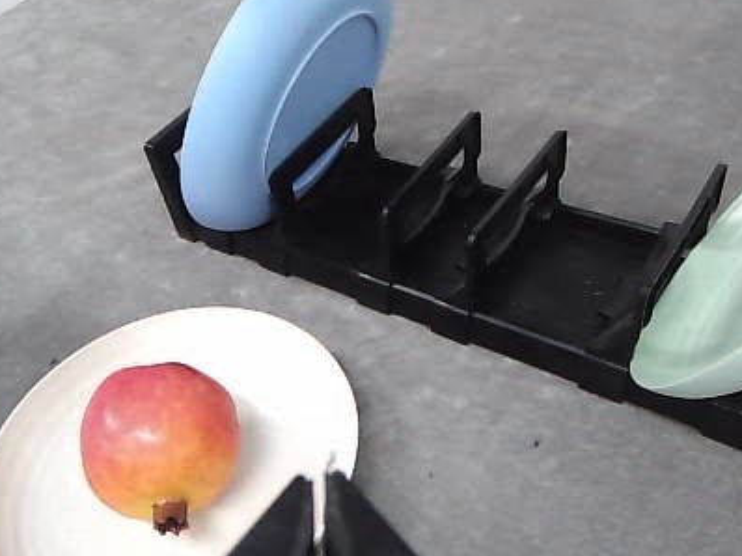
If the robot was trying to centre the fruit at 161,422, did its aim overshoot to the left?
no
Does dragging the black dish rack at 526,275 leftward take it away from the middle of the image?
no
